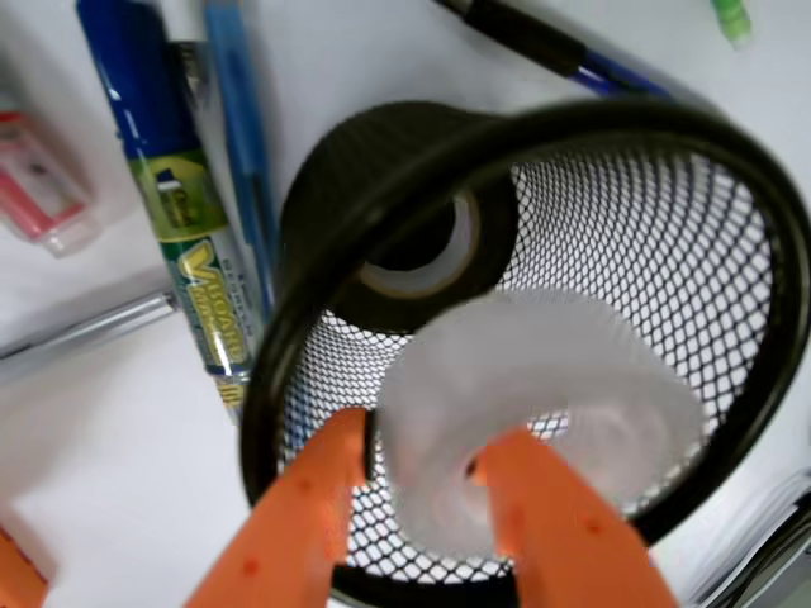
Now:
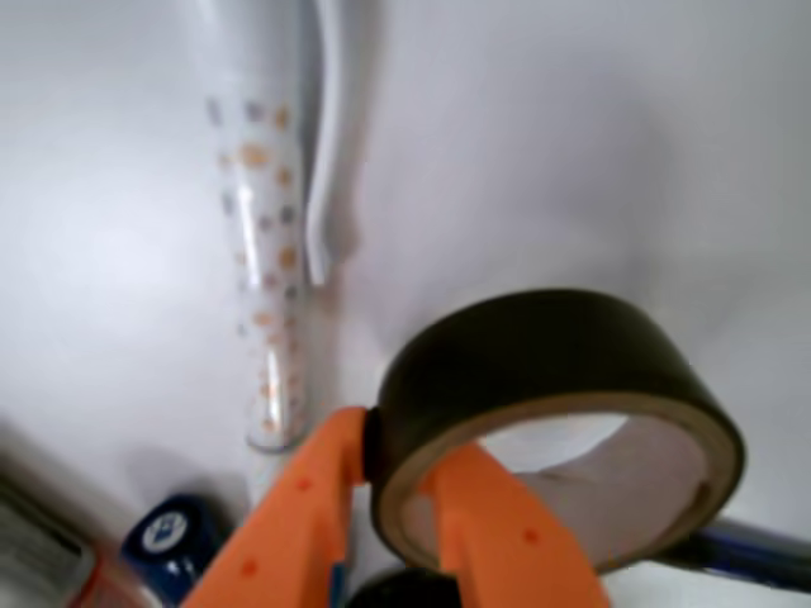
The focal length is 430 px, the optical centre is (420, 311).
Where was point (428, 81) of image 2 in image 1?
out of view
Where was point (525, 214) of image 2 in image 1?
out of view
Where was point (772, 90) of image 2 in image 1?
out of view
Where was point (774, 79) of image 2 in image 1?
out of view
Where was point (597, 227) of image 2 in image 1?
out of view
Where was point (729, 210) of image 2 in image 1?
out of view
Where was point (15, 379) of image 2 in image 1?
out of view
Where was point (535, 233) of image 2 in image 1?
out of view
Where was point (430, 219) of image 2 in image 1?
out of view
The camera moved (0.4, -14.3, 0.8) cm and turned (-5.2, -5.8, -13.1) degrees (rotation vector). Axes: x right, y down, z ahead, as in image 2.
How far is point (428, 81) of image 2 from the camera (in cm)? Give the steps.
In image 1: out of view, so can't triangulate
Estimated depth ≈ 5.1 cm
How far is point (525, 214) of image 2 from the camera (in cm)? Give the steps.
In image 1: out of view, so can't triangulate
Estimated depth ≈ 6.2 cm
